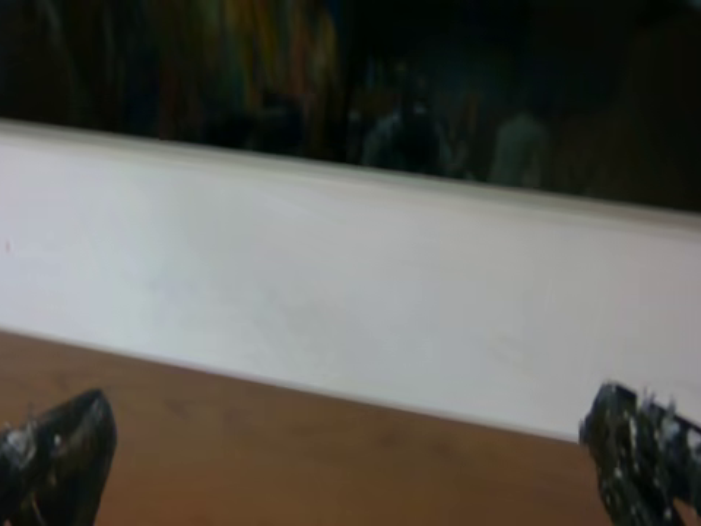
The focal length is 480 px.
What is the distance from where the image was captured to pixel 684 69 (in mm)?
608

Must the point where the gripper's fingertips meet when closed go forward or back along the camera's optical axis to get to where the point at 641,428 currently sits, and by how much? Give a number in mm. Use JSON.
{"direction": "back", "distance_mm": 17}

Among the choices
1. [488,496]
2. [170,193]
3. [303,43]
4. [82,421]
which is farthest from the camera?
[170,193]

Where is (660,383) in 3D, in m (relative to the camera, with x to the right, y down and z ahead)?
(0.465, 0.181, 0.713)

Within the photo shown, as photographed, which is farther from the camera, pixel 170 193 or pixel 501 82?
pixel 170 193

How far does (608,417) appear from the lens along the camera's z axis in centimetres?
8.7

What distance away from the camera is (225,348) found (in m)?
0.806

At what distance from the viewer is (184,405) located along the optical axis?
0.735 metres

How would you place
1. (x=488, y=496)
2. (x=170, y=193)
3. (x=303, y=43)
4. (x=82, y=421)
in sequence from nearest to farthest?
(x=82, y=421)
(x=488, y=496)
(x=303, y=43)
(x=170, y=193)

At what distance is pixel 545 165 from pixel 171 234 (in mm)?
577

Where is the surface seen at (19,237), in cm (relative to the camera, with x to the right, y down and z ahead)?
(-57.2, -4.4, 80.2)

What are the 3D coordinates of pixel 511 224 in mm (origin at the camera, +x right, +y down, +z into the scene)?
(230, -55, 678)

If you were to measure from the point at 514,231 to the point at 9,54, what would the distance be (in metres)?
0.854

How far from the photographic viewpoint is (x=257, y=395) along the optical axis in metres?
0.780

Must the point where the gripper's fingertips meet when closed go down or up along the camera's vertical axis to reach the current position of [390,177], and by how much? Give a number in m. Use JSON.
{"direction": "up", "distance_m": 0.159}

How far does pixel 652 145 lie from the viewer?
2.109 ft

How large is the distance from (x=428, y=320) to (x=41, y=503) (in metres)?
0.688

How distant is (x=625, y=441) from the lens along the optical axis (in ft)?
0.268

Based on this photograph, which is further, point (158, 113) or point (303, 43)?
point (158, 113)

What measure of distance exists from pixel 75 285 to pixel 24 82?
348mm

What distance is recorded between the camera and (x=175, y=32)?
0.713 m

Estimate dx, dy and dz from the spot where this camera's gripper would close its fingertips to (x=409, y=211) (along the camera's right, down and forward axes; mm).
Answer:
(88, -110, 599)

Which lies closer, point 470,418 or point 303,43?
point 303,43

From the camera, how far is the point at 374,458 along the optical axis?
2.217 feet

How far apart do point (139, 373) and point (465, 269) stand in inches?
22.30

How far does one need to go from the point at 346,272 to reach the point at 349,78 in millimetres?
287

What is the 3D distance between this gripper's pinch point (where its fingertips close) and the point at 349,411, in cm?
70.6
